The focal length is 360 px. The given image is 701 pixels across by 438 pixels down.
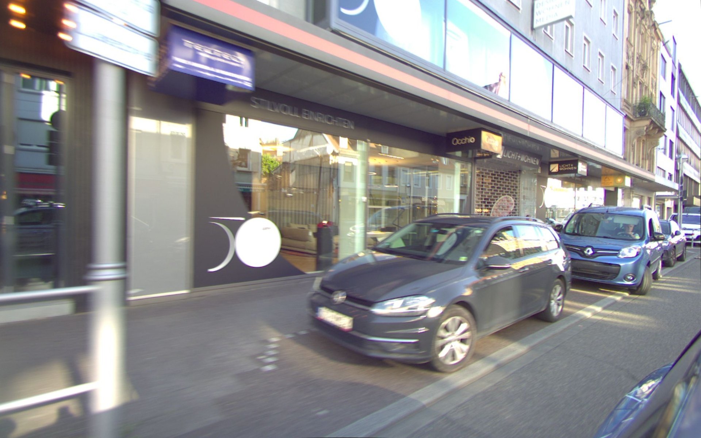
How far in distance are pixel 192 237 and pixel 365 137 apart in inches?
165

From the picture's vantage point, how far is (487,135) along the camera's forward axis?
877 centimetres

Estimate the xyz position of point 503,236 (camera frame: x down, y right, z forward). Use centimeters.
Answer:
(27, 202, 466)

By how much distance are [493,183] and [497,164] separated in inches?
58.9

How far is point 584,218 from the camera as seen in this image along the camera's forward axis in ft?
31.0

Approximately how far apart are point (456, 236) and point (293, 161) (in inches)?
340

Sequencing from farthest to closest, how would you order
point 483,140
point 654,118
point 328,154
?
point 654,118, point 328,154, point 483,140

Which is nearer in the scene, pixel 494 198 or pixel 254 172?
pixel 494 198

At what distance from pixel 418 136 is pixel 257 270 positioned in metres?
5.30

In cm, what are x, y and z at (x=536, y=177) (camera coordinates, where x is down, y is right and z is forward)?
(-138, 735, 1396)

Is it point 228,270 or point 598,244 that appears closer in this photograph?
point 228,270

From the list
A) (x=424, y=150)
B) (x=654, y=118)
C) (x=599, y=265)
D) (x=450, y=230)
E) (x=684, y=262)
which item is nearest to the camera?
(x=450, y=230)

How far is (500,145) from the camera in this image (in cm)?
916

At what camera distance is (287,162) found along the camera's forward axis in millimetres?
12827

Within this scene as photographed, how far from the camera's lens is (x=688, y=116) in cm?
4077

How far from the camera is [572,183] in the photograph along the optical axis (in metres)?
17.2

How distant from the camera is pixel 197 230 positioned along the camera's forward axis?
5.71m

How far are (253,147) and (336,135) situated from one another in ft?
9.75

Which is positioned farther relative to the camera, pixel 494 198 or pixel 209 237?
pixel 494 198

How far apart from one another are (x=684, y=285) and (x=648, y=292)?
1.72m

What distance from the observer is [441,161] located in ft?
36.7

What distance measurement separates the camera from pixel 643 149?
26590mm

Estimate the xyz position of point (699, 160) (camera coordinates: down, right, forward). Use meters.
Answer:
(-6.85, 46.64, 47.79)
